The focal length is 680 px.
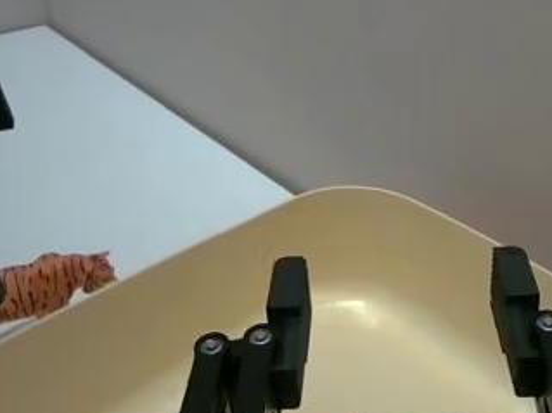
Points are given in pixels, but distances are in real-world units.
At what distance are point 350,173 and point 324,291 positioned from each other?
93mm

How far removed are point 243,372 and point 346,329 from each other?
26.7 cm

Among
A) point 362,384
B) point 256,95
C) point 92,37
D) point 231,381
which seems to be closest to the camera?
point 231,381

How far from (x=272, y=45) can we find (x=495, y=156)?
0.196m

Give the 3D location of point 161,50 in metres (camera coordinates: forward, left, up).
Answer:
(0.622, 0.101, 0.140)

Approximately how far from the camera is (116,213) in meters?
0.526

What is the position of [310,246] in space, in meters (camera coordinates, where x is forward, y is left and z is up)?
(0.408, -0.021, -0.023)

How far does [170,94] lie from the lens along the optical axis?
641mm

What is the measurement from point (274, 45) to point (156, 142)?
0.159 meters

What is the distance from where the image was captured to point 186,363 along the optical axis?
1.268 ft

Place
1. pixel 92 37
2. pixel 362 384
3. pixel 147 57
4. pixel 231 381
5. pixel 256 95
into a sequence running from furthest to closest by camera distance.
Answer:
pixel 92 37 → pixel 147 57 → pixel 256 95 → pixel 362 384 → pixel 231 381

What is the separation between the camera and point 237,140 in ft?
1.893

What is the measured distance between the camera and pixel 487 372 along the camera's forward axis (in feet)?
1.230

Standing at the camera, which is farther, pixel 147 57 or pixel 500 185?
pixel 147 57

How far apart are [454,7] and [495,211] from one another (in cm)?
12.0

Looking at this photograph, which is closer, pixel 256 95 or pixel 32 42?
pixel 256 95

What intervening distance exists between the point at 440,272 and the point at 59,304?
21.2cm

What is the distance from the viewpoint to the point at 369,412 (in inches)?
14.53

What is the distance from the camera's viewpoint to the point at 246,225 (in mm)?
379

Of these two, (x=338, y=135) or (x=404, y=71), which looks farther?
(x=338, y=135)

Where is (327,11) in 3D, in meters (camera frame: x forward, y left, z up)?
(0.429, -0.033, 0.126)

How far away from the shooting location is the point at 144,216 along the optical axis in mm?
523

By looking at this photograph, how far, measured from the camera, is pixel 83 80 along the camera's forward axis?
68.8 cm
